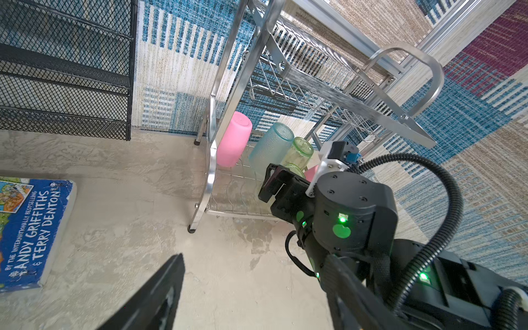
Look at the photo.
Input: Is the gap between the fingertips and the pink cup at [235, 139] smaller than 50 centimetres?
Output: yes
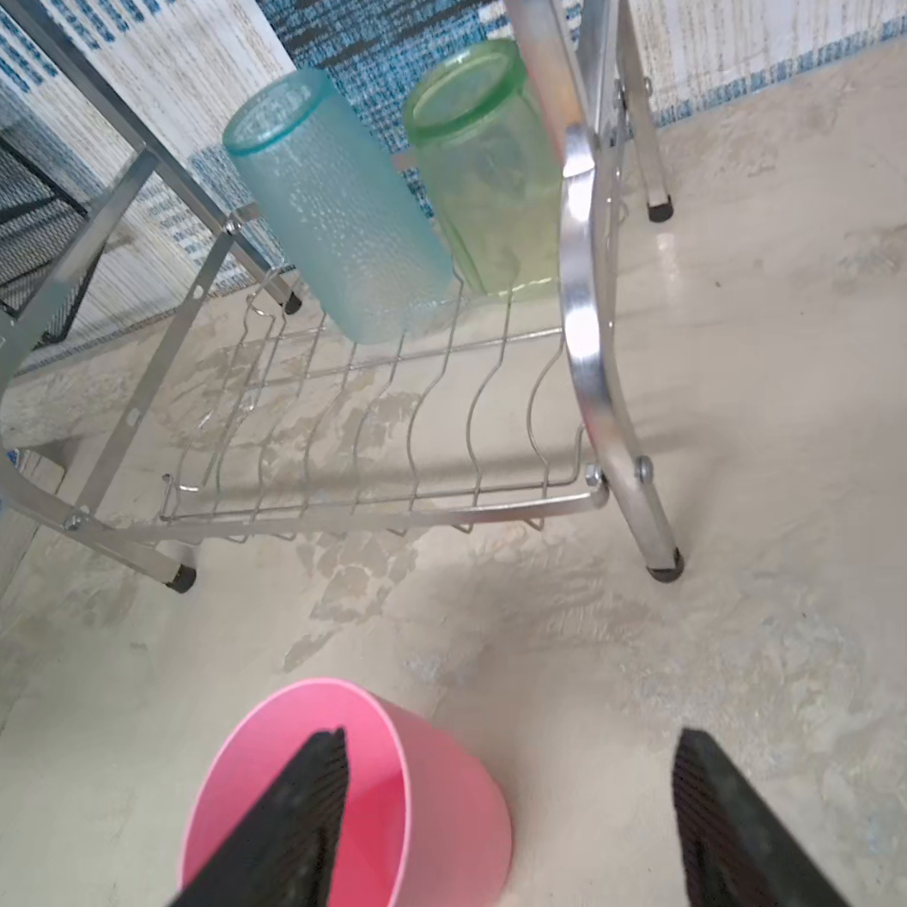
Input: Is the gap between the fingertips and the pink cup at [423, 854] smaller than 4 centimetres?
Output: no
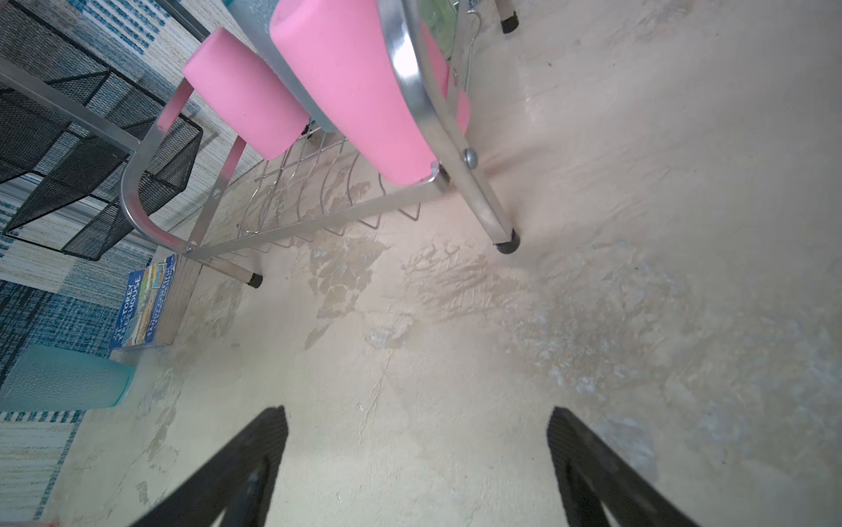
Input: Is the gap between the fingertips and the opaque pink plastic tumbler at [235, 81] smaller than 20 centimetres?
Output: no
